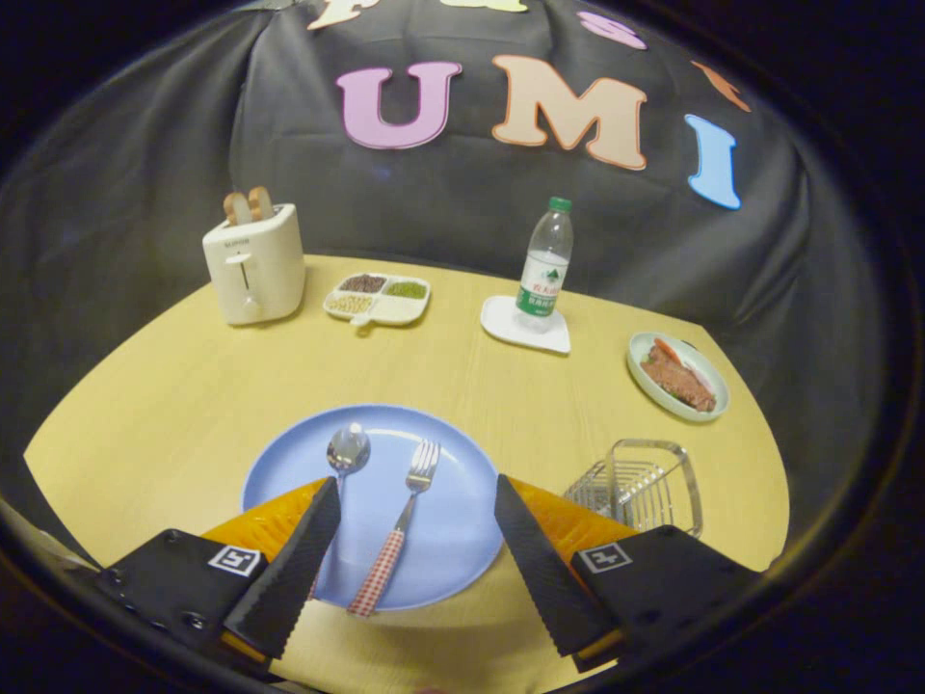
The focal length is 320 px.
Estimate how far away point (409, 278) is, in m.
0.555
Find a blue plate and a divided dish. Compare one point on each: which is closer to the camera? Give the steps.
Blue plate: at (466, 541), depth ≈ 20.4 cm
Divided dish: at (379, 297), depth ≈ 48.6 cm
Compare the depths: 20.4 < 48.6
Answer: blue plate
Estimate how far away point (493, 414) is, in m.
0.326
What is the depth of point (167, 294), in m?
0.603
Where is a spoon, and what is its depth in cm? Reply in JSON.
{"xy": [346, 455], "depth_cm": 26.2}
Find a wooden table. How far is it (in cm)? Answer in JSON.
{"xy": [187, 405], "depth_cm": 29.2}
